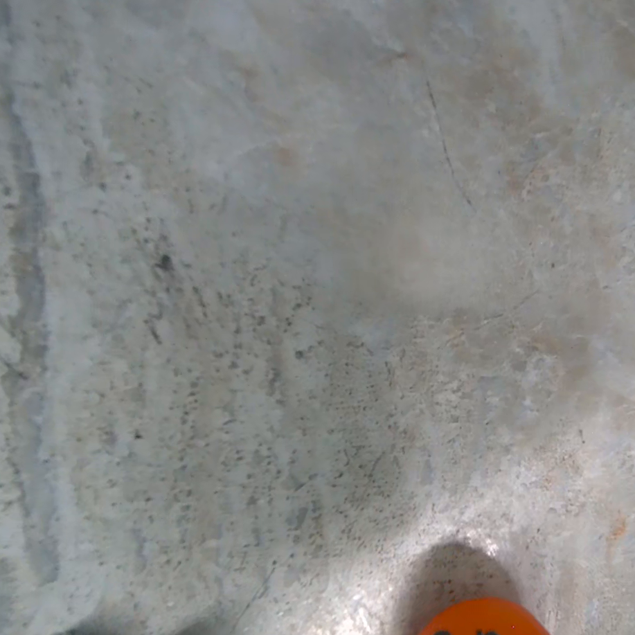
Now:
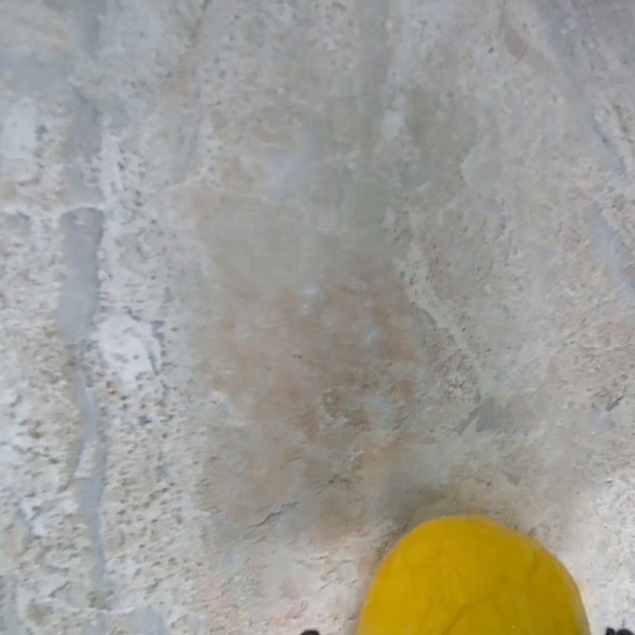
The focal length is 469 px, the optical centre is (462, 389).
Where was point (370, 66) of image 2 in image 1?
out of view
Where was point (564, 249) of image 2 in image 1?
out of view
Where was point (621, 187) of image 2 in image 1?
out of view
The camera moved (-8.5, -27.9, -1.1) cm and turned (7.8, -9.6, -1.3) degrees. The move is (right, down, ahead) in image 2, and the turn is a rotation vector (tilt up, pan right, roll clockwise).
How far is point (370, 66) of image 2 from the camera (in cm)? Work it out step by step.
Same point in image 1: out of view, so can't triangulate
Depth by eye ≈ 12.0 cm
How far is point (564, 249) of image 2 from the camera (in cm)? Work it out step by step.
Same point in image 1: out of view, so can't triangulate
Depth by eye ≈ 12.6 cm
